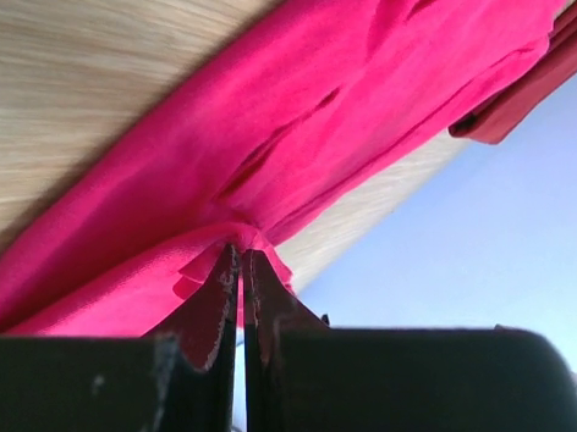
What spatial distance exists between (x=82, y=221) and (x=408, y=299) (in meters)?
0.698

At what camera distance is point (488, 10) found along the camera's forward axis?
226mm

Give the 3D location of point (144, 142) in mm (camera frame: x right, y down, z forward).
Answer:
(-43, -22, 141)

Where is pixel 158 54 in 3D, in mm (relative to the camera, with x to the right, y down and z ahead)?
(-34, -42, 120)

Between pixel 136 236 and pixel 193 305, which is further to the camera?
pixel 136 236

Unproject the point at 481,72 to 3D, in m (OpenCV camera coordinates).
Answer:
(0.119, -0.089, 0.300)

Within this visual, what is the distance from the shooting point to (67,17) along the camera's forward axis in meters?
0.093

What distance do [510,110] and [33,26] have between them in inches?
17.61

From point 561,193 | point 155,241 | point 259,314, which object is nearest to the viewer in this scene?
point 259,314

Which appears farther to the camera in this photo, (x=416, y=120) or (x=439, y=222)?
(x=439, y=222)

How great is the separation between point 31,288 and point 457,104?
272mm

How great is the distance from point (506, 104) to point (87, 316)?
15.12 inches

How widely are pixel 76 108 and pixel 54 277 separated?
72mm

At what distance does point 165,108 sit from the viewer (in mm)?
138

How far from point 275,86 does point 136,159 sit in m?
0.053

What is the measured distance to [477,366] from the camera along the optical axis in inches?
1.35

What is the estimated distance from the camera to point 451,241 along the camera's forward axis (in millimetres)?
733

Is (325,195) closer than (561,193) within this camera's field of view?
Yes

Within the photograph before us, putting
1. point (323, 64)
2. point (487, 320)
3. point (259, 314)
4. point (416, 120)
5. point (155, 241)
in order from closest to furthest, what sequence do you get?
point (259, 314), point (323, 64), point (155, 241), point (416, 120), point (487, 320)

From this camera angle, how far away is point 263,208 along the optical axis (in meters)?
0.253

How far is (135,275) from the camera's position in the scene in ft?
0.566

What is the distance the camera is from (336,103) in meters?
0.198

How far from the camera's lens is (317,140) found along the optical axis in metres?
0.222
